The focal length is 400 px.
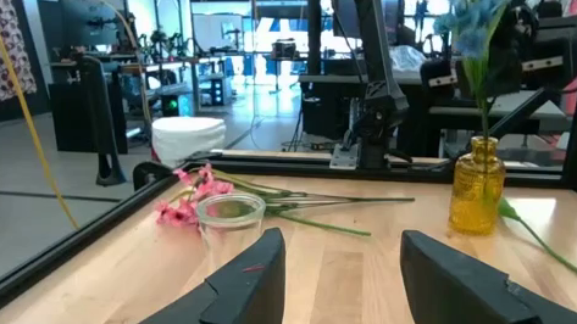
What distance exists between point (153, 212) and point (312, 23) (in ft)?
3.008

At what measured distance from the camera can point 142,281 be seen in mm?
427

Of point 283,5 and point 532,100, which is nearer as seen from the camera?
point 532,100

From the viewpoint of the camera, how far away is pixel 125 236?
20.98 inches

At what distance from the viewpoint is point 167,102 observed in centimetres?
486.0

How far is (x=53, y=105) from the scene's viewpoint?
4.072 metres

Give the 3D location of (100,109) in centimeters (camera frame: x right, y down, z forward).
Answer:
(-146.8, -41.1, 319.0)

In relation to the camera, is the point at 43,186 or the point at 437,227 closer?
the point at 437,227

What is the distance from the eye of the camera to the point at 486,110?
479 mm

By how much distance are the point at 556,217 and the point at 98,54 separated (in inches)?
166.41

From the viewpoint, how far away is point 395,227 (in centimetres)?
54.8

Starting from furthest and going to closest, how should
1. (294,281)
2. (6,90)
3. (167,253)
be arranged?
(6,90)
(167,253)
(294,281)

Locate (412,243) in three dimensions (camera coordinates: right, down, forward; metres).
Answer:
(0.032, 0.021, 0.098)

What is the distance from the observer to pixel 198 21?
4965mm

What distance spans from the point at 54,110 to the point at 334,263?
4.389 metres

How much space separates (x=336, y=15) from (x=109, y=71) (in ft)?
10.300

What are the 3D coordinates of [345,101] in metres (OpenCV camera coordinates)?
(0.182, -0.189, 1.250)

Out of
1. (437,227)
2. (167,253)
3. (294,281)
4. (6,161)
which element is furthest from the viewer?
(6,161)

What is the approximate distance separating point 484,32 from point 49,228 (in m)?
2.702

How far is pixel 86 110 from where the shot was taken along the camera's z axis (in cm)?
394.8

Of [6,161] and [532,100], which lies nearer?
[532,100]

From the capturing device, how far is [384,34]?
0.706 metres

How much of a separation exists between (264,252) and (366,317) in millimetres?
309
